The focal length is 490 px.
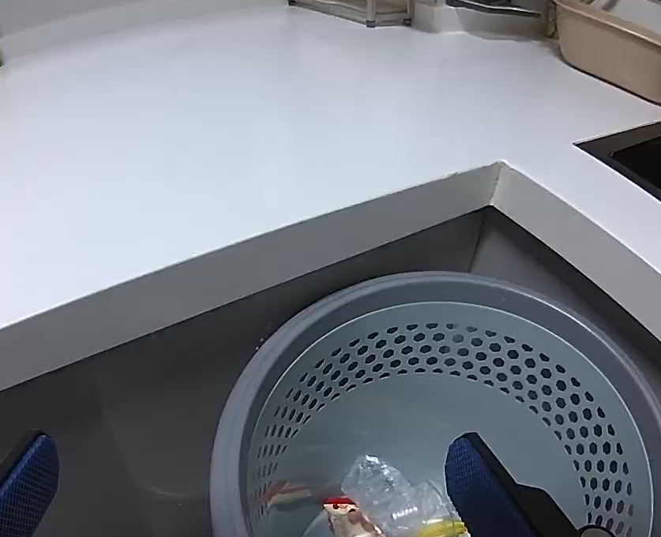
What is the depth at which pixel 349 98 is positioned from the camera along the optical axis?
0.379 meters

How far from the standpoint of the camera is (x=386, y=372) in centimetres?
35.5

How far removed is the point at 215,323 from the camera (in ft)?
0.854

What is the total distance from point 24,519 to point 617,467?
0.321 meters

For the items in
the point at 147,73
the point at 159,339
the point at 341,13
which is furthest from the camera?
the point at 341,13

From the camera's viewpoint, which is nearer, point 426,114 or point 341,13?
point 426,114

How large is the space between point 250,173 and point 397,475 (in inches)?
11.61

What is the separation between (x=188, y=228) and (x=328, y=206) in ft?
0.238

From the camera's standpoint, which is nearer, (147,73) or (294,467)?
(294,467)

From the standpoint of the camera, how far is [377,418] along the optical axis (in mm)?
378

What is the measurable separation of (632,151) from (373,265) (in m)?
0.276

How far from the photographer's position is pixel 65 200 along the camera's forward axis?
24.6cm

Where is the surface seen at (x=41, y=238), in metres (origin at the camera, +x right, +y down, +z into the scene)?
(-0.148, -0.018, 0.218)

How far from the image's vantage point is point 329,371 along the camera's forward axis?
317 mm

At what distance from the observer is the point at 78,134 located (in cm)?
31.7

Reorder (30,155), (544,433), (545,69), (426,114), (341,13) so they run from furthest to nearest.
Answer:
(341,13) → (545,69) → (426,114) → (544,433) → (30,155)

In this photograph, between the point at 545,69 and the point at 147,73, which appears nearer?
the point at 147,73

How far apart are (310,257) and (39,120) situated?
277mm

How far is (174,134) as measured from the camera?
0.314 metres

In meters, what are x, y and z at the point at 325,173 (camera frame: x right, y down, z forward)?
(-0.002, -0.055, 0.278)

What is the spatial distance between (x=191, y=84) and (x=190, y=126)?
99mm

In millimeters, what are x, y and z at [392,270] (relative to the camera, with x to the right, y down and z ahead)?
(44, 1, 337)

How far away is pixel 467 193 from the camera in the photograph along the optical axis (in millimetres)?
309
